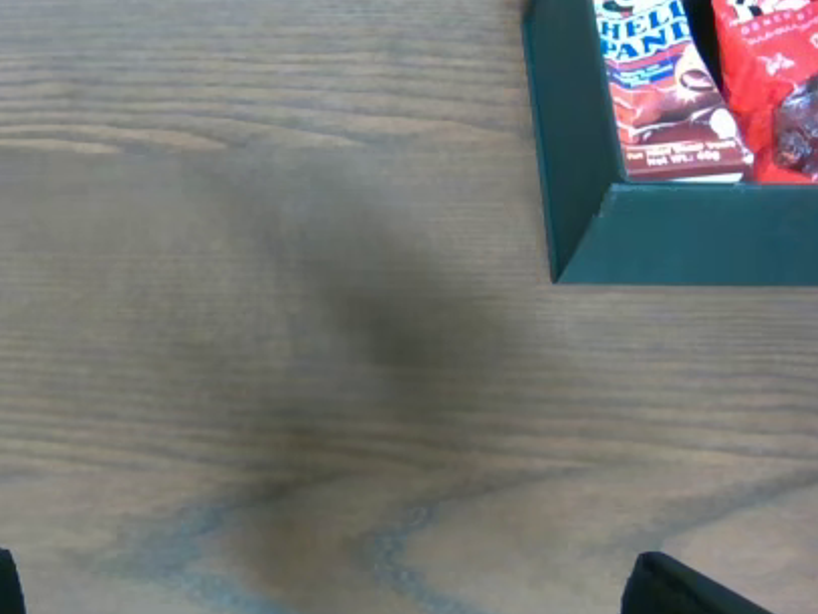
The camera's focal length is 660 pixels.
Q: in the gripper frame, how should the end effector translate to align with the red snack bag at (x=814, y=71)? Measure in cm. Leave out the unit. Positive means right and up.
24.0, 5.8

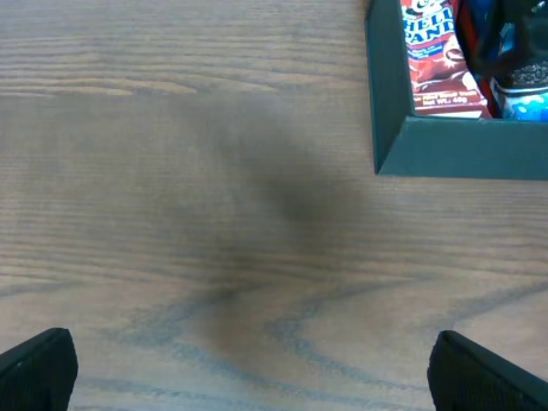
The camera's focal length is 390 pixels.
Q: in the gripper frame, how should the end effector translate to align with the blue Oreo pack at (x=533, y=94)? Measure in cm. Leave out the unit. Count right and up as positive.
19.5, 3.1

